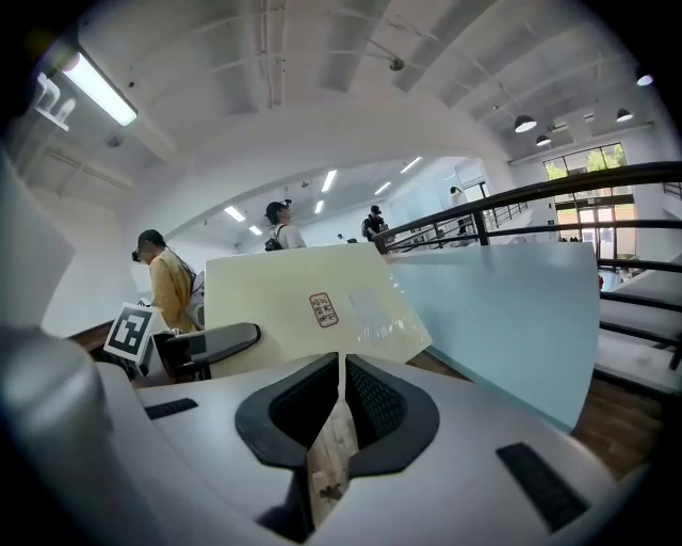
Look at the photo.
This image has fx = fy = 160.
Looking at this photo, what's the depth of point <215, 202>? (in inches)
Depth: 63.8 inches.
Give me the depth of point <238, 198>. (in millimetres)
Around 1753 millimetres.
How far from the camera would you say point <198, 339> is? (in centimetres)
The camera is 12.4 centimetres from point <198, 339>.
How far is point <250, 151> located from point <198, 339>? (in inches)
Looks like 95.7 inches.
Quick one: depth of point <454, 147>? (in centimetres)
Around 270.7 centimetres.
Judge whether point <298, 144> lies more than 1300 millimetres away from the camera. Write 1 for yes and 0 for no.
1
